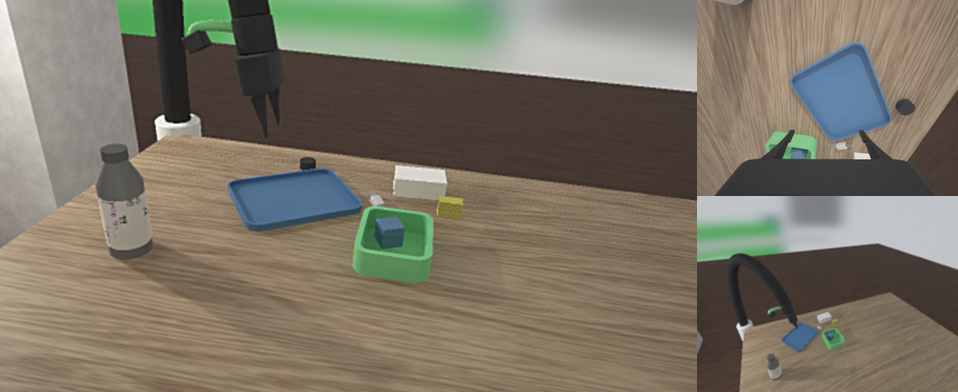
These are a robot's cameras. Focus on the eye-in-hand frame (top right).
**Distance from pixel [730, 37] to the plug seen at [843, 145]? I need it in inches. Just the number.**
12.9

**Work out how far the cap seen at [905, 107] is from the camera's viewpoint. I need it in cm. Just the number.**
23.7

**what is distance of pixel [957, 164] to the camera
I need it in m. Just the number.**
1.356

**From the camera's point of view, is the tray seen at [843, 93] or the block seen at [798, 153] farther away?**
block

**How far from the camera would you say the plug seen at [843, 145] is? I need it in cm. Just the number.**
31.1

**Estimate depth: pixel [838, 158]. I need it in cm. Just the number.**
35.6

